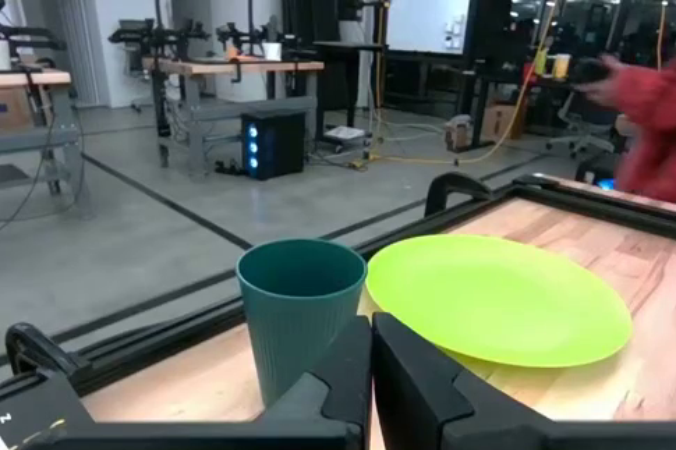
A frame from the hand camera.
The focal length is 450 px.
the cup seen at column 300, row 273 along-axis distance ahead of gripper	19.4 cm
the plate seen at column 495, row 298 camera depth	46.2 cm
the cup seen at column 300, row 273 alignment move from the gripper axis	left: 3.0 cm / down: 6.4 cm
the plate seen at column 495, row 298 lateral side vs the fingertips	right
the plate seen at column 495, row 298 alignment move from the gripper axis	right: 16.0 cm / down: 14.4 cm
